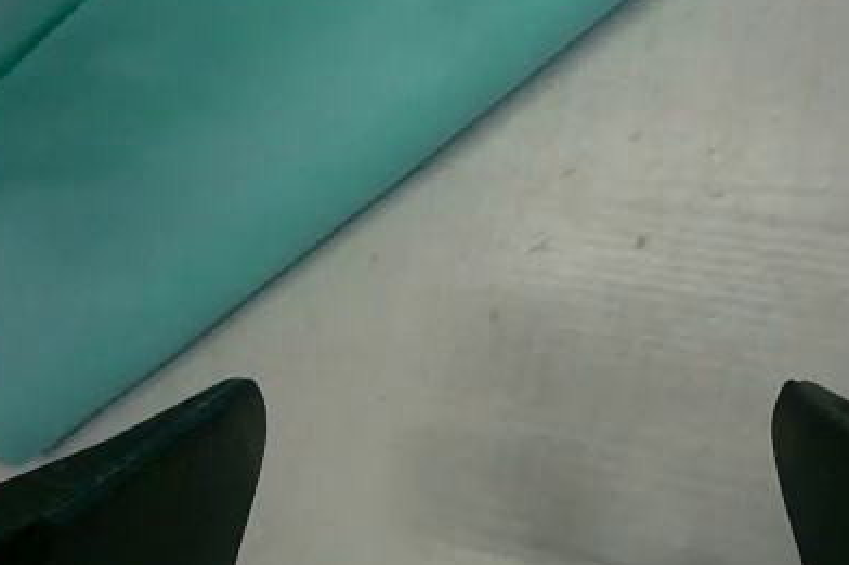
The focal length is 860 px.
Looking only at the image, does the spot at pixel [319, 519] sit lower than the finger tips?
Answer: yes
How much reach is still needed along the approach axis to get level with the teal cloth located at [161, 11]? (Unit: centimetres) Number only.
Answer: 13.7
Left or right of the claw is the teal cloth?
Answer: left
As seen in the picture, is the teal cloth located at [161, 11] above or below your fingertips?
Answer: above
